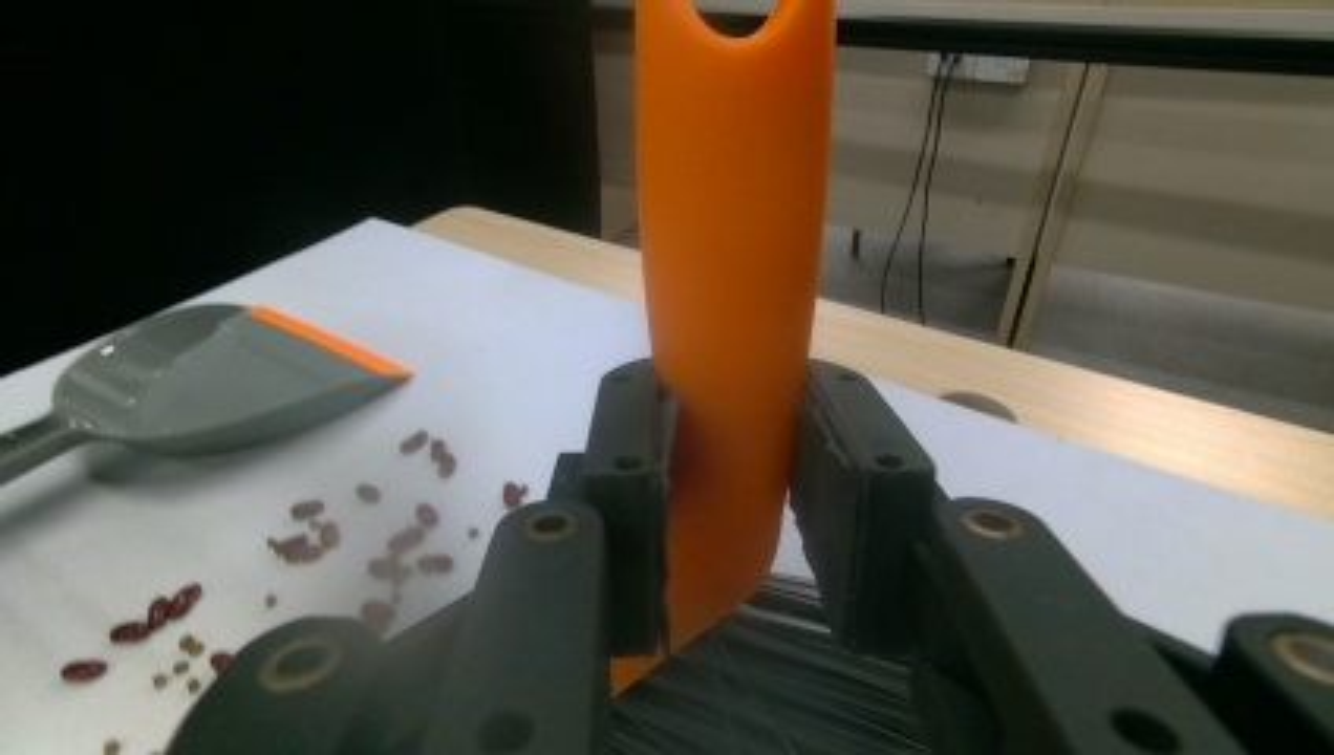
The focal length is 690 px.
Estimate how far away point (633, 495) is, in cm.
7.2
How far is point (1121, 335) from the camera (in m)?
1.557
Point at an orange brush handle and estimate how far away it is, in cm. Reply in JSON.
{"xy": [734, 92], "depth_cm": 7.6}
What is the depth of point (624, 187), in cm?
175.9
